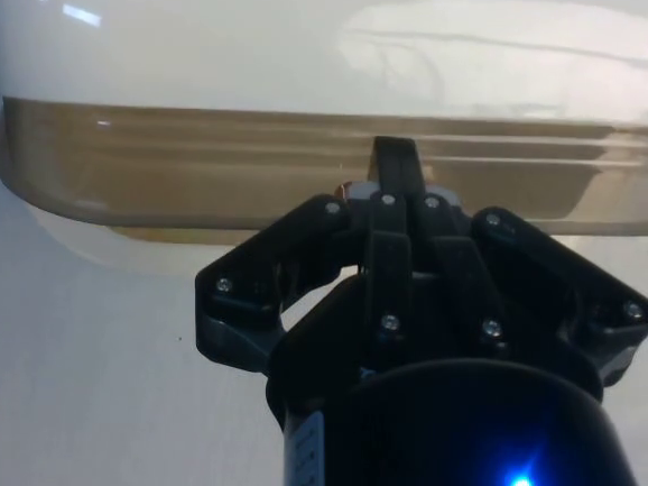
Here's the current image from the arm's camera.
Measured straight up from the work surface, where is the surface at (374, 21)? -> 27.0 centimetres
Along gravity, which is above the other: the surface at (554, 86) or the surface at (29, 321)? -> The surface at (554, 86)
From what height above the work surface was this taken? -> 51.6 centimetres
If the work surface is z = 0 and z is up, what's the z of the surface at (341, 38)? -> 27.1 centimetres
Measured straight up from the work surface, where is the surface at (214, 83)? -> 27.2 centimetres
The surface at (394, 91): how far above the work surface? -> 27.3 centimetres
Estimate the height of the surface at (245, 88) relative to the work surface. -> 27.2 centimetres
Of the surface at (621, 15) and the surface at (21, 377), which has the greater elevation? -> The surface at (621, 15)
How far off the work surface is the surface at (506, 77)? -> 26.8 centimetres
